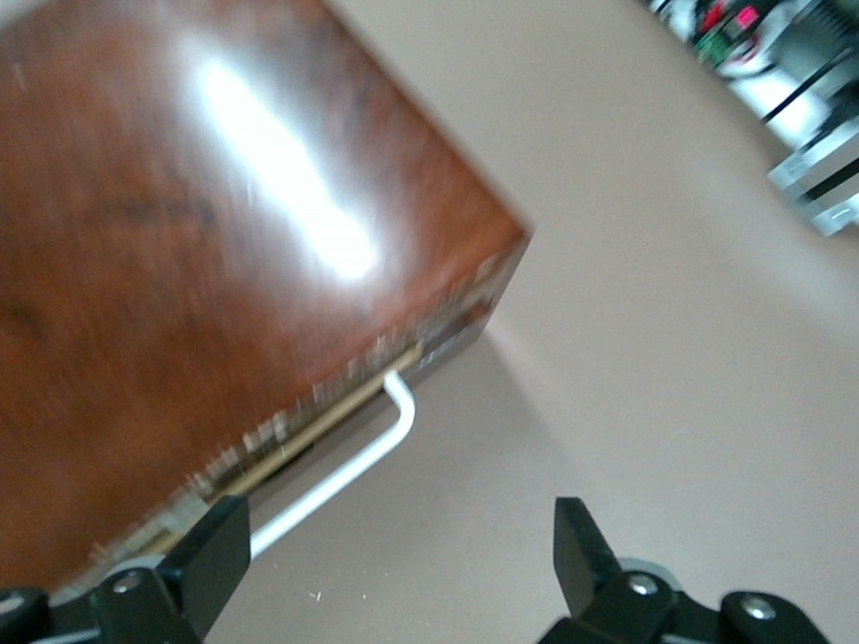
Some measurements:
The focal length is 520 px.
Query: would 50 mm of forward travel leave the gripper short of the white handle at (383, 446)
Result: Yes.
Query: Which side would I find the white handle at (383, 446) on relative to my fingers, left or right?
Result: Left.
